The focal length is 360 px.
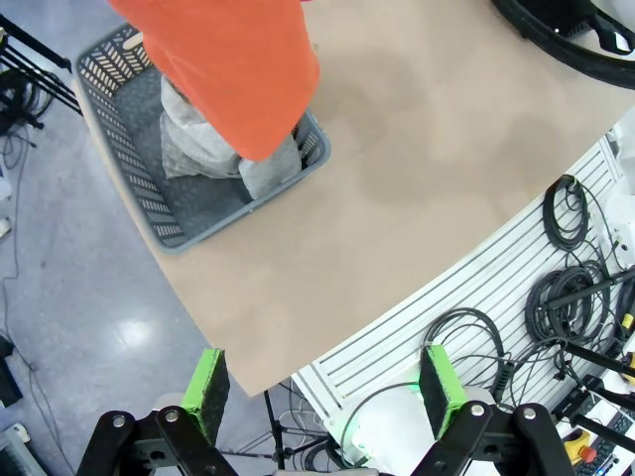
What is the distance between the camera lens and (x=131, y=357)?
129.2 centimetres

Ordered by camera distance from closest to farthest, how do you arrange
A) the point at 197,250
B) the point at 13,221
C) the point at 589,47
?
the point at 197,250
the point at 589,47
the point at 13,221

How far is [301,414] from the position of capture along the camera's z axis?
1.321 metres

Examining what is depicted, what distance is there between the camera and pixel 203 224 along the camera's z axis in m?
0.487

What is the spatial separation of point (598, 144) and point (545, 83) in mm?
376

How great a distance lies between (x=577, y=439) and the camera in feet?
2.277

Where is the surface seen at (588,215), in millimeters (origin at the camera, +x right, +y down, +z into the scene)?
(701, -63, 734)

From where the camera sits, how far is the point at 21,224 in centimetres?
121.6

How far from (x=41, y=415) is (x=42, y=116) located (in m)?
1.417

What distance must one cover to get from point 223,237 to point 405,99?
351 millimetres

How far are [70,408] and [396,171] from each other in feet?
5.532

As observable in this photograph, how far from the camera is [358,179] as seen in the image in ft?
1.706

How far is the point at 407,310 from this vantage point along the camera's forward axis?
680 mm

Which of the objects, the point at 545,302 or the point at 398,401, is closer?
the point at 398,401

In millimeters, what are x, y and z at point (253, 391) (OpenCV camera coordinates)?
(-94, 227, 502)

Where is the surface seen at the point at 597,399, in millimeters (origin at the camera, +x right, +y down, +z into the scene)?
(782, 442, 700)

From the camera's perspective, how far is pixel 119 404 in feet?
4.207

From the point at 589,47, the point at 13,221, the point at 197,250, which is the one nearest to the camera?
the point at 197,250

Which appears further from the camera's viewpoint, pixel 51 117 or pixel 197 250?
pixel 51 117

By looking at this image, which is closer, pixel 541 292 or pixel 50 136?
pixel 541 292

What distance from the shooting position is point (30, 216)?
4.014 feet

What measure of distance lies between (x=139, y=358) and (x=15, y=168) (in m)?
1.054

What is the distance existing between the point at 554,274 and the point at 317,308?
1.954 ft
